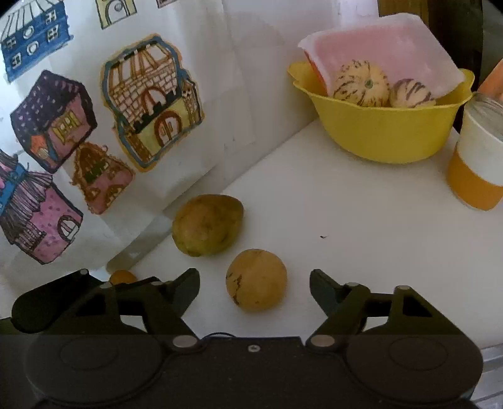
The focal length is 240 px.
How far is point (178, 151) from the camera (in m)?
0.202
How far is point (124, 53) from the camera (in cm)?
12.4
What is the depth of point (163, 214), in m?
0.226
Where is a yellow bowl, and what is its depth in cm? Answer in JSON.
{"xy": [388, 135], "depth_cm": 17.9}
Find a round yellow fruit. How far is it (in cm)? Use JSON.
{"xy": [255, 278], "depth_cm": 15.6}
